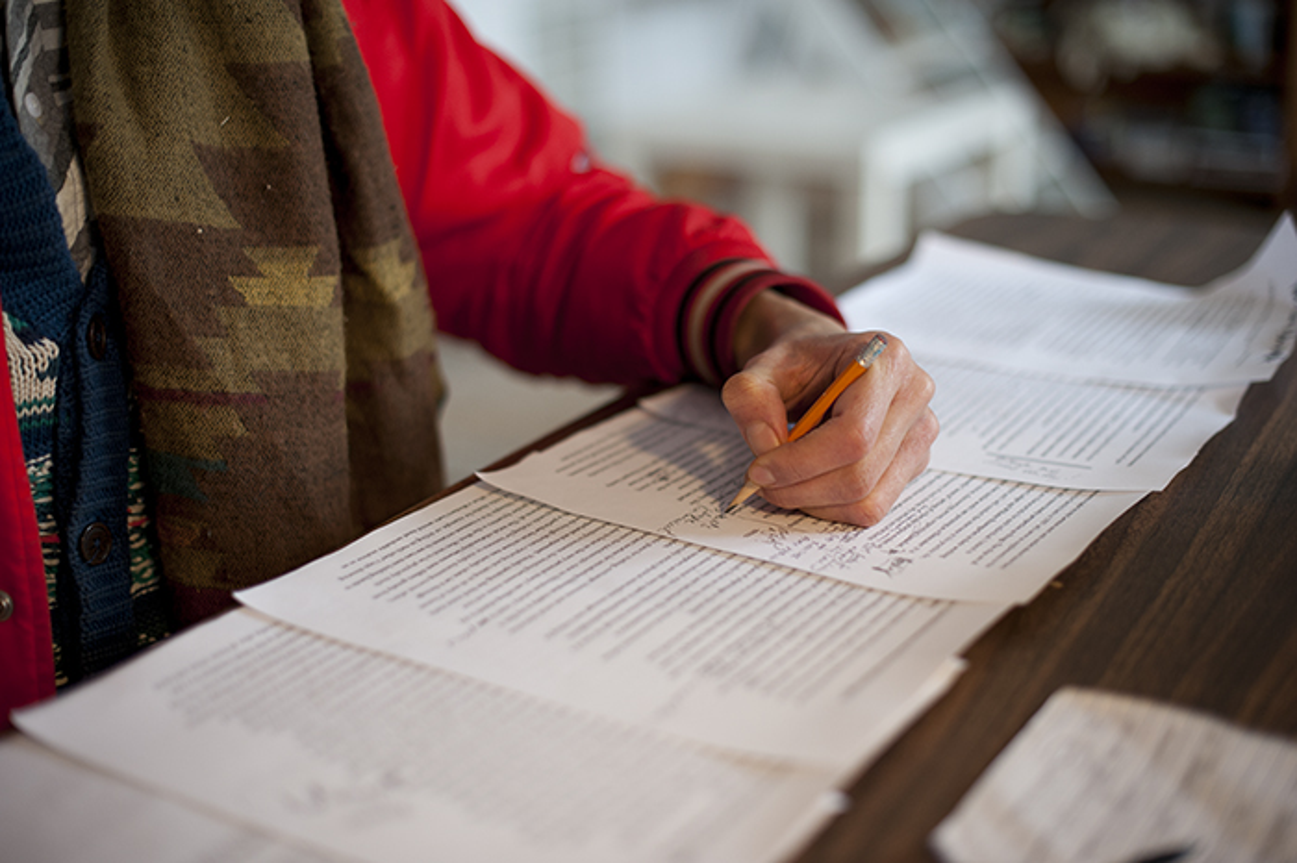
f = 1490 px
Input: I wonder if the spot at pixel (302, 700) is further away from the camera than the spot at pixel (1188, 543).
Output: No.
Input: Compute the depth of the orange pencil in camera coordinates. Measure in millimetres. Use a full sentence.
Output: The camera is separated from the orange pencil by 670 mm.
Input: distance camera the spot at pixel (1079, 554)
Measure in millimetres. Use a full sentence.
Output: In camera coordinates, the spot at pixel (1079, 554) has a depth of 609 mm.
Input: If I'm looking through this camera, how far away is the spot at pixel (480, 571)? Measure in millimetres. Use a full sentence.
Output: From where the picture was taken, the spot at pixel (480, 571) is about 608 mm away.
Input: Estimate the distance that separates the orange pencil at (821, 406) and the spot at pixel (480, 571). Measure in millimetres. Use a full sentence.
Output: The spot at pixel (480, 571) lies at a distance from the orange pencil at (821, 406) of about 173 mm.
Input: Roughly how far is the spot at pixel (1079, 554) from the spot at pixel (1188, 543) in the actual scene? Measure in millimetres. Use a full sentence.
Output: The estimated distance from the spot at pixel (1188, 543) to the spot at pixel (1079, 554) is 47 mm.
